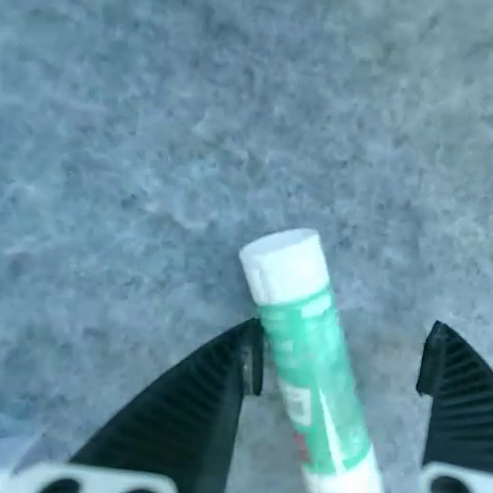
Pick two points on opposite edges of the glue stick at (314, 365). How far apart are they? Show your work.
Actual size ≈ 1.8 cm
Opposite edges: (277, 376), (348, 357)
Apparent size = √((348 − 277)² + (376 − 357)²) = 73 px
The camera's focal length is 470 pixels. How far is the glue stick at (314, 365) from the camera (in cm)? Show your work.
Depth = focal length × actual size ÷ apparent size = 470 × 1.8 ÷ 73 = 11.6 cm
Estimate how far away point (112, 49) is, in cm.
11.0
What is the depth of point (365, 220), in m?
0.12
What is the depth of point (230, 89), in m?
0.11
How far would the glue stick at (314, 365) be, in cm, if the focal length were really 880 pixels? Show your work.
Depth = focal length × actual size ÷ apparent size = 880 × 1.8 ÷ 73 = 21.7 cm
